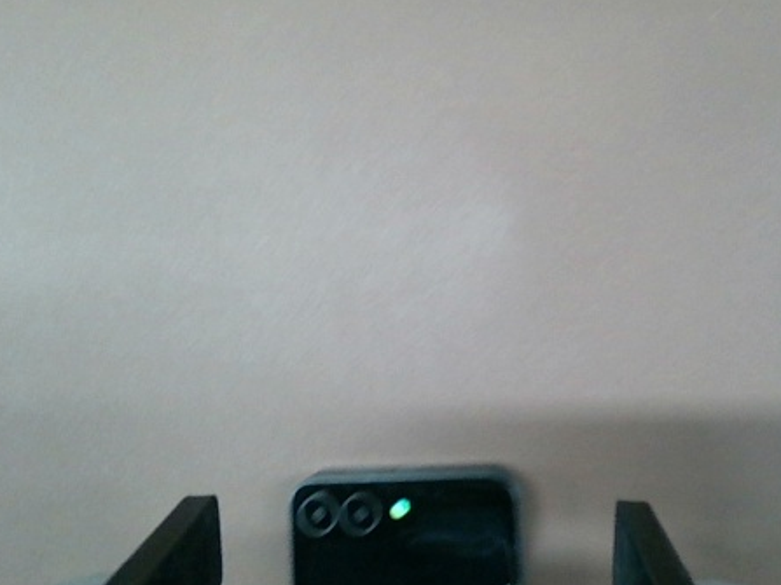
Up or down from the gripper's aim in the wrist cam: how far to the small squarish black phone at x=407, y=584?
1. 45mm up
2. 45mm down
2
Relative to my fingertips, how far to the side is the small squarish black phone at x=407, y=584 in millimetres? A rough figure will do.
8mm left
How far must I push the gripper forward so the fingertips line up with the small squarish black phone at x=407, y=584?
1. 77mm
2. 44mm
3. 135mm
2
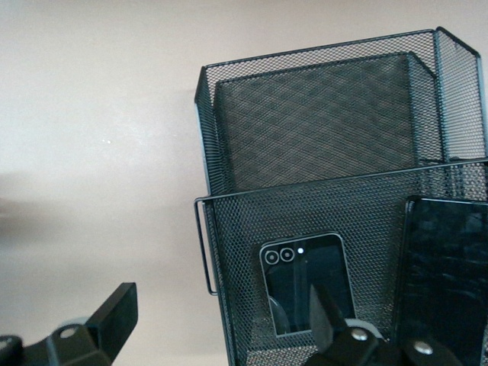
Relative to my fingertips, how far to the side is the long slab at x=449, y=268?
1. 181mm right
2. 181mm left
1
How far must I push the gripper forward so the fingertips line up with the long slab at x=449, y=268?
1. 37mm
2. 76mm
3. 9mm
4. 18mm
2
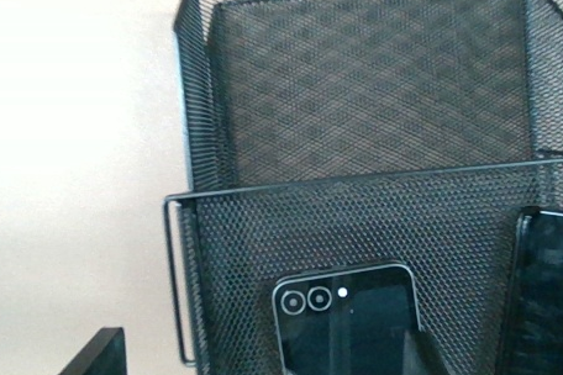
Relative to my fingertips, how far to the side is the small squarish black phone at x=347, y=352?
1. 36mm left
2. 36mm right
2
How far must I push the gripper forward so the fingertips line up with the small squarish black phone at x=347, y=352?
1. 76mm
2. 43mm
1
